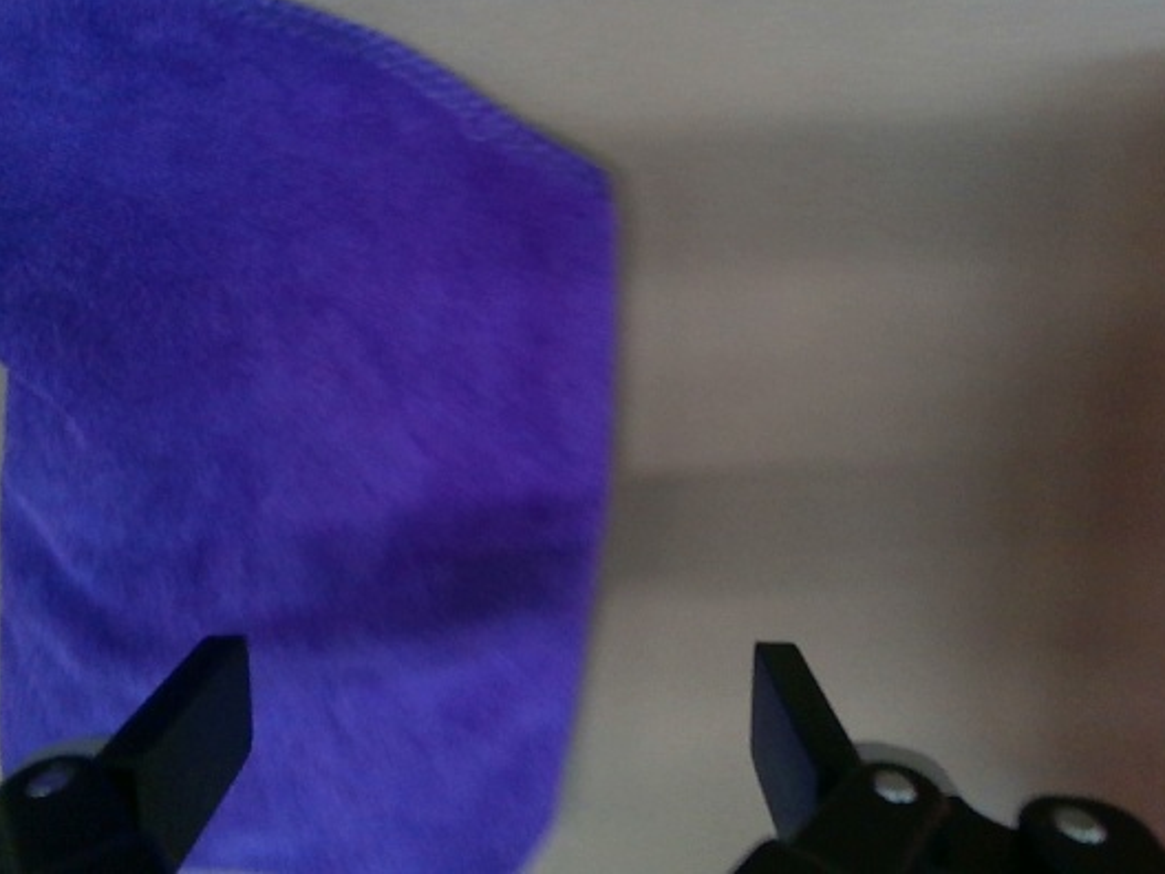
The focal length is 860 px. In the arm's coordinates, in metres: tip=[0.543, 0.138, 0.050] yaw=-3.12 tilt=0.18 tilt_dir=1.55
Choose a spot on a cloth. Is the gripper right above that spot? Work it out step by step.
Cloth: pixel (287, 290)
Spot straight below the gripper: (520, 544)
Error right in the picture: about -0.048 m
Error up in the picture: about 0.064 m
Picture right, in the arm's axes = (cos(yaw), sin(yaw)) = (cos(-3.12), sin(-3.12)) = (-1.000, -0.022)
Picture up, in the arm's axes = (-sin(yaw), cos(yaw)) = (0.022, -1.000)
Move = error right * picture right + error up * picture up = -0.048 * (-1.000, -0.022) + 0.064 * (0.022, -1.000) = (0.049, -0.063) m
Goal = tip + move = (0.543, 0.138) + (0.049, -0.063) = (0.592, 0.075) m
Distance to move = sqrt(0.049^2 + (-0.063)^2) = 0.080 m
Lined up (within 0.02 m)? 0.080 >= 0.02, so no
